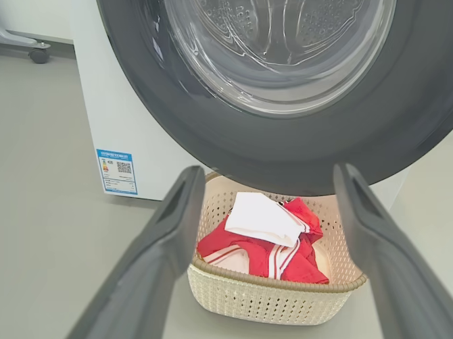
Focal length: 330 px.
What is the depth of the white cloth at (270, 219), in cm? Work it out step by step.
Actual size ≈ 12.3 cm
Endpoints: (232, 209), (305, 229)
Size in the image = √((305 - 232)² + (229 - 209)²) = 76 px
Depth = focal length · actual size / size in the image = 330 · 12.3 / 76 = 53.4 cm
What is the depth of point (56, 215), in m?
0.561
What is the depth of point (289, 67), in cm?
53.3
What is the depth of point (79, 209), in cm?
58.8
